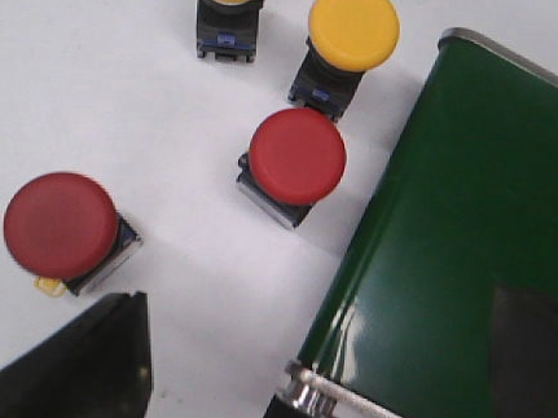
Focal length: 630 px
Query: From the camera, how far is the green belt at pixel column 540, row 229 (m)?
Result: Around 0.257 m
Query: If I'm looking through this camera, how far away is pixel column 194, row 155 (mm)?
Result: Around 317 mm
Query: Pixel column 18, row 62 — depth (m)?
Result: Around 0.317 m
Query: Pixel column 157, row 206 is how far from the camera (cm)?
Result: Around 31.2 cm
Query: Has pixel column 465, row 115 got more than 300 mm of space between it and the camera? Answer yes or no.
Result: No
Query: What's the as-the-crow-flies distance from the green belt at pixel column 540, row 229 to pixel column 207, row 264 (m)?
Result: Around 0.152 m
